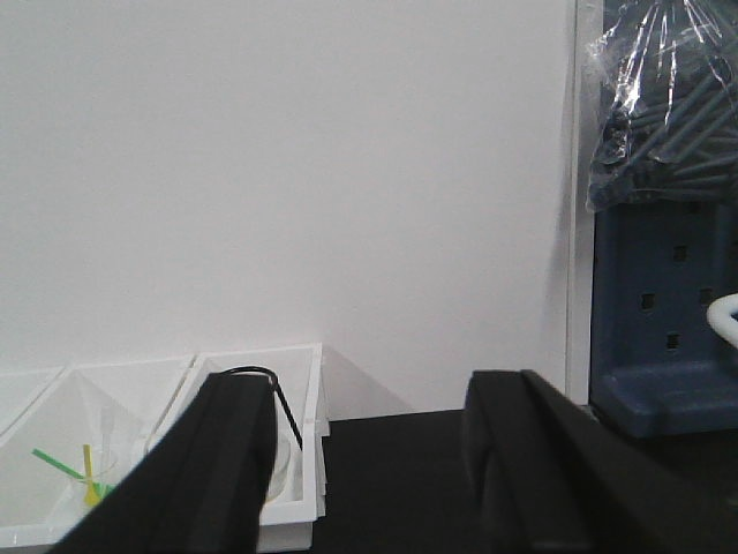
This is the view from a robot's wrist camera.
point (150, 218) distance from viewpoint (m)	0.67
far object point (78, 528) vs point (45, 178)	point (45, 178)
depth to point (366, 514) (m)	0.58
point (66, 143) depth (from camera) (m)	0.64
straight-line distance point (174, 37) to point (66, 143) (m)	0.17
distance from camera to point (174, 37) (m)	0.61
